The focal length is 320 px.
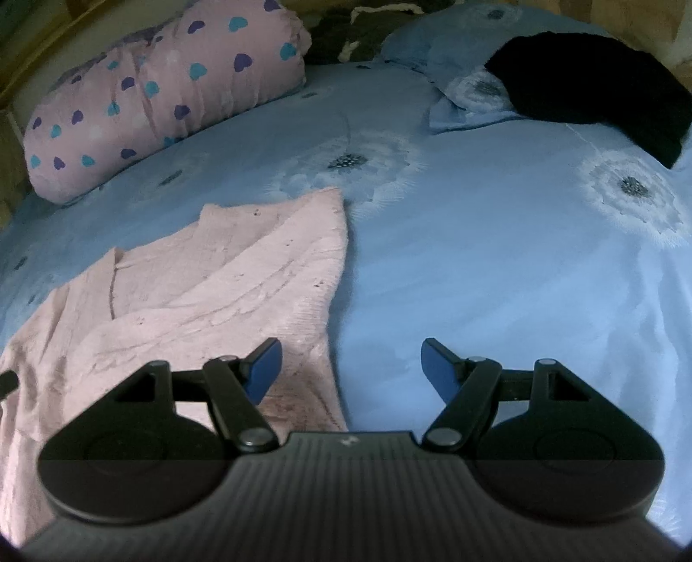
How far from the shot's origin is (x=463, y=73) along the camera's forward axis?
0.402 metres

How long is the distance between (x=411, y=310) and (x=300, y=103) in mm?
583

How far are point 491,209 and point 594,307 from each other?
116 mm

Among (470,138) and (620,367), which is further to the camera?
(470,138)

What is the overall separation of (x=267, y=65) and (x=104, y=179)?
0.533 metres

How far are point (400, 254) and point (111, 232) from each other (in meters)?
0.477

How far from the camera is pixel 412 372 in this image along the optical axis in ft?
0.554

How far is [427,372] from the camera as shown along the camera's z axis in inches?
4.89

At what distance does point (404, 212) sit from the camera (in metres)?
0.264

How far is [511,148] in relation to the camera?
29.7 cm

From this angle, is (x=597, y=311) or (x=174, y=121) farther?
(x=174, y=121)

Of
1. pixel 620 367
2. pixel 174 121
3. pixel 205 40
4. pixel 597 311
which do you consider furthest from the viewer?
pixel 174 121

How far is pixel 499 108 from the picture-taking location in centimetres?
34.3

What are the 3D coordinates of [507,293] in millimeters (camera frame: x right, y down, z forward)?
(99, 16, 186)

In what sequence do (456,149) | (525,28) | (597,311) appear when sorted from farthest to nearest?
1. (525,28)
2. (456,149)
3. (597,311)

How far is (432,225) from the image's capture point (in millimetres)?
245

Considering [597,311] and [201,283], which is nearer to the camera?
[597,311]

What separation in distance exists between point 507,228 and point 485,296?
6.8cm

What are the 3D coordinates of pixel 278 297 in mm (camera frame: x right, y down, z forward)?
(-48, 19, 206)

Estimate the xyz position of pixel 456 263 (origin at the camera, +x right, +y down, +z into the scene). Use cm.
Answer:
(7.3, -0.3, 21.3)

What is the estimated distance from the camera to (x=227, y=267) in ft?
0.816

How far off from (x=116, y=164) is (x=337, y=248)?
2.539 feet

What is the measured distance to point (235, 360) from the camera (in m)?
0.100
